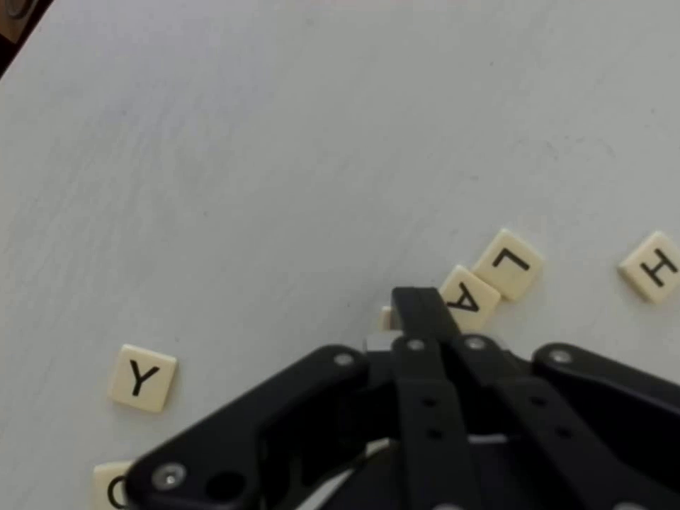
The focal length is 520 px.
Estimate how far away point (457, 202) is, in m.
0.18
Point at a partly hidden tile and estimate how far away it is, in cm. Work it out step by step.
Position in the image: (472, 298)
Endpoints: (442, 284), (488, 317)
Size in pixels = sqrt((488 - 442)^2 + (317 - 284)^2) = 57 px
Real size: about 2.0 cm
Depth = focal length * real size / size in pixels = 520 * 2.0 / 57 = 18.2 cm
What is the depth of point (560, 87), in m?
0.18
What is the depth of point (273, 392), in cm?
10.8
